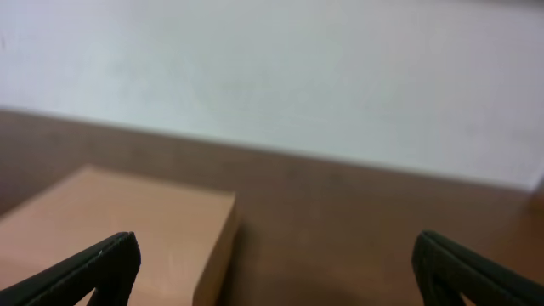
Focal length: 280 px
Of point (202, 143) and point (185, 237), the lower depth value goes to point (185, 237).
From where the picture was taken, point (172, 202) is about 12 inches away.
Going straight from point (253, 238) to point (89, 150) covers 16 inches.
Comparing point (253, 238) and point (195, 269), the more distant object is point (253, 238).
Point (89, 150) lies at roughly 23 inches from the camera.
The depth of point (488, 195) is 23 inches.
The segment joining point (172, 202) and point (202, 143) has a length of 15 inches.
